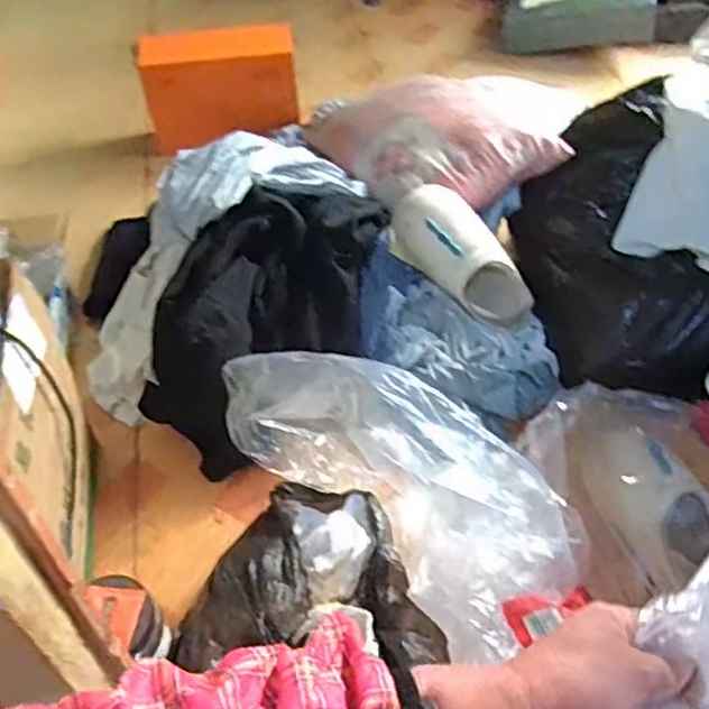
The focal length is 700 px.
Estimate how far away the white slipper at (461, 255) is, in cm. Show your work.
Edges: (398, 202), (532, 307)
Physical size across the line of sight: about 26.5 cm
Apparent size = sqrt((532 - 398)^2 + (307 - 202)^2) = 170 px
Distance = focal length * physical size / apparent size = 700 * 26.5 / 170 = 109.1 cm
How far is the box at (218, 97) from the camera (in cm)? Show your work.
Edges: (144, 95), (296, 79)
Physical size across the line of sight: about 33.1 cm
Apparent size = sqrt((296 - 144)^2 + (95 - 79)^2) = 153 px
Distance = focal length * physical size / apparent size = 700 * 33.1 / 153 = 151.4 cm
